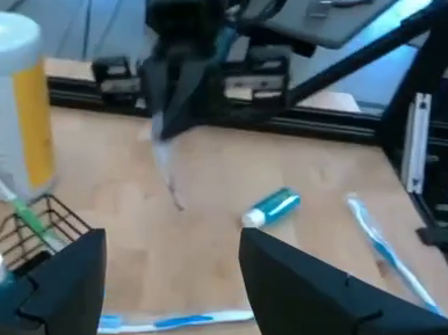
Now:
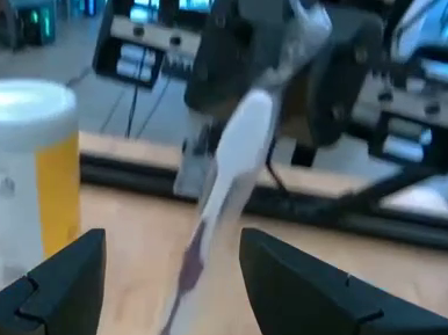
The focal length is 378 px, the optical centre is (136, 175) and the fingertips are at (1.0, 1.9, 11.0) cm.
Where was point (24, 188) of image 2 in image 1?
[6, 107]
